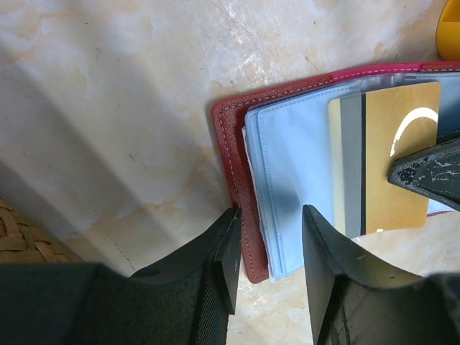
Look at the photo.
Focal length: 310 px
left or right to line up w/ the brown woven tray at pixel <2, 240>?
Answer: The answer is left.
